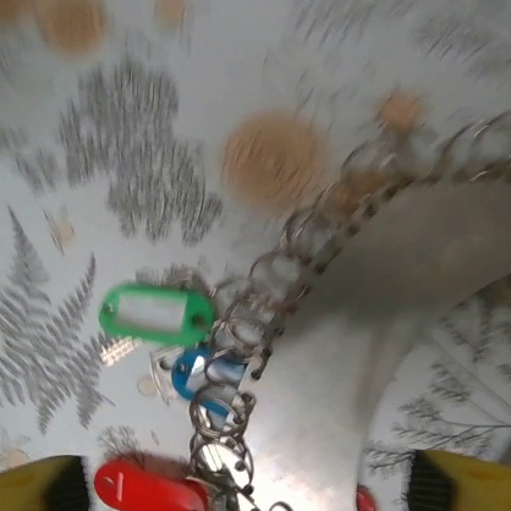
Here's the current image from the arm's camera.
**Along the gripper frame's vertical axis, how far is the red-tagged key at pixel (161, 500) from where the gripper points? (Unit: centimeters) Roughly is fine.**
Down 8 centimeters.

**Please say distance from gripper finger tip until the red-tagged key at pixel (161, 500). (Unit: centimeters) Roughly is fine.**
Around 11 centimeters.

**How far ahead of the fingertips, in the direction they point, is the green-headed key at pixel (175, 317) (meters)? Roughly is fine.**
Around 0.10 meters.

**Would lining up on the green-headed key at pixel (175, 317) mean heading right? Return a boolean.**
False

